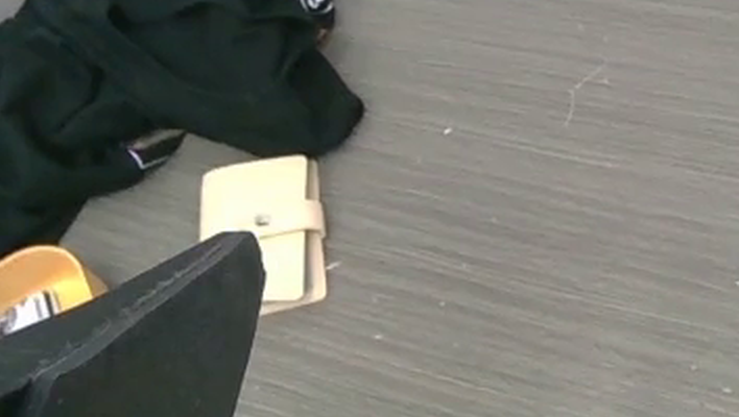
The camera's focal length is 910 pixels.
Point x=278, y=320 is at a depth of 0.58 meters.
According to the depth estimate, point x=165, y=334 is 0.12 meters from the camera.
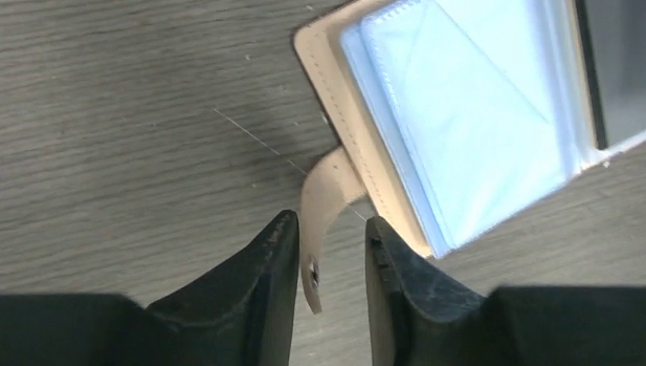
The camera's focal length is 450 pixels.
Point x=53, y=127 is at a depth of 0.13 meters.
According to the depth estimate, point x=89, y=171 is 0.14 meters from the camera.
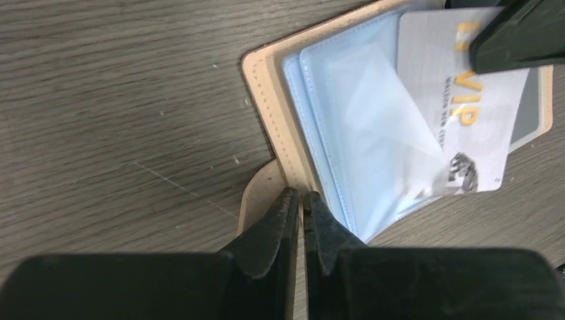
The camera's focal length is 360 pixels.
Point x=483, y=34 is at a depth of 0.13 meters.
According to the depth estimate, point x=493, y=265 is 0.03 meters from the camera.
